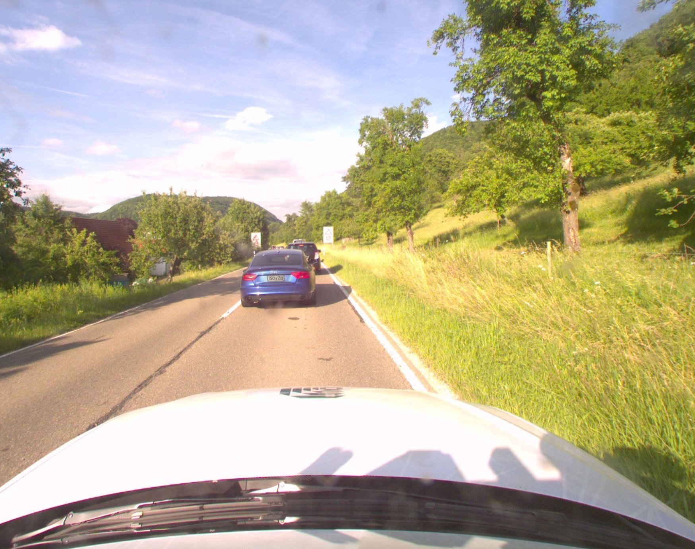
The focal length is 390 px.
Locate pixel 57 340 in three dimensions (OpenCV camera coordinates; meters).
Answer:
(-5.22, 1.19, 6.53)

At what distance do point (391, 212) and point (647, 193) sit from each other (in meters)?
11.7

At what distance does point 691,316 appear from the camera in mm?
3843

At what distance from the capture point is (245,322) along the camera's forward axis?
7610 millimetres

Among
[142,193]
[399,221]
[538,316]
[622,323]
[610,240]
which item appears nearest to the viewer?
[622,323]

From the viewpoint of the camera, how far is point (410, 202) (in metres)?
20.9

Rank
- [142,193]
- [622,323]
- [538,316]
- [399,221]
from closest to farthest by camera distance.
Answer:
[622,323] < [538,316] < [399,221] < [142,193]

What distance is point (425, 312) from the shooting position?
7.50 meters

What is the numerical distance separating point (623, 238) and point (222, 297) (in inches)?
442

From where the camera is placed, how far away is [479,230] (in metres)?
24.4

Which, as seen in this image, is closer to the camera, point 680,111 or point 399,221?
point 680,111

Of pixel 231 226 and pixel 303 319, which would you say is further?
pixel 231 226

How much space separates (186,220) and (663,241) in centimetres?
2411

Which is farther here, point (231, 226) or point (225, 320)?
point (231, 226)

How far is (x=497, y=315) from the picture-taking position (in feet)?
19.8

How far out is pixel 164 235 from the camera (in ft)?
80.5

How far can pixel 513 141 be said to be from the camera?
9.50m

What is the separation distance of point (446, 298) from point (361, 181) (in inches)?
778

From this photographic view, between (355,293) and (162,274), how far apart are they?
50.1 meters

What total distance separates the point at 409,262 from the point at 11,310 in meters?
13.2

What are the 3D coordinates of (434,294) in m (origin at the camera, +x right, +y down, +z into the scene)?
(1.83, 0.40, 8.70)

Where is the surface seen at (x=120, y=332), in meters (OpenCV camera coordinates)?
(-4.28, 1.07, 6.95)

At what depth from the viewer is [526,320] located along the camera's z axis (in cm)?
581
